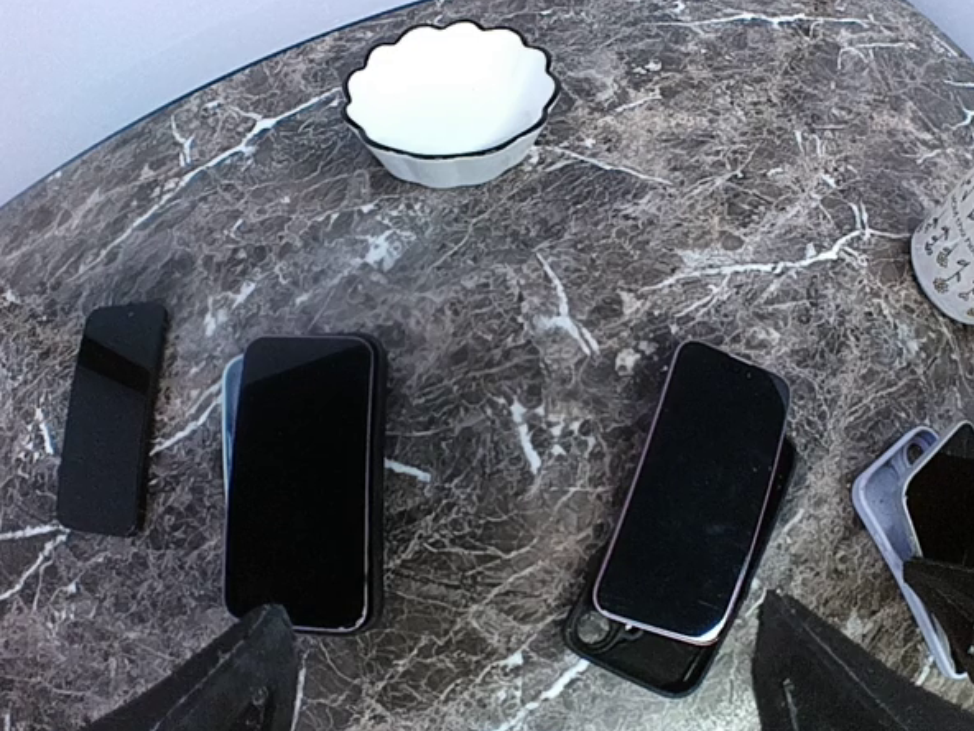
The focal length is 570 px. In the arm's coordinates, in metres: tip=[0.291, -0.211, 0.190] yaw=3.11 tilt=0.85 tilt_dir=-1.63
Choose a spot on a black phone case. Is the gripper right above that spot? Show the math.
Black phone case: at (667, 665)
Going straight down, the gripper lands at: (511, 608)
Error right in the image ≈ 0.076 m
Error up in the image ≈ -0.034 m
Image right, in the arm's axes = (cos(yaw), sin(yaw)) = (cos(3.11), sin(3.11)) = (-1.000, 0.032)
Image up, in the arm's axes = (-sin(yaw), cos(yaw)) = (-0.032, -1.000)
Move = error right · image right + error up · image up = 0.076 · (-1.000, 0.032) + (-0.034) · (-0.032, -1.000) = (-0.075, 0.036) m
New position = tip + move = (0.291, -0.211) + (-0.075, 0.036) = (0.216, -0.175) m
Distance to move = √((-0.075)² + 0.036²) = 0.083 m
Lined up (within 0.02 m)? 0.083 ≥ 0.02, so no
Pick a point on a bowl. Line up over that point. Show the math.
Bowl: at (451, 102)
Going straight down, the gripper lands at: (511, 608)
Error right in the image ≈ -0.040 m
Error up in the image ≈ 0.320 m
Image right, in the arm's axes = (cos(yaw), sin(yaw)) = (cos(3.11), sin(3.11)) = (-1.000, 0.032)
Image up, in the arm's axes = (-sin(yaw), cos(yaw)) = (-0.032, -1.000)
Move = error right · image right + error up · image up = -0.040 · (-1.000, 0.032) + 0.320 · (-0.032, -1.000) = (0.030, -0.321) m
New position = tip + move = (0.291, -0.211) + (0.030, -0.321) = (0.321, -0.532) m
Distance to move = √(0.030² + (-0.321)²) = 0.322 m
Already lined up (within 0.02 m)? 0.322 ≥ 0.02, so no
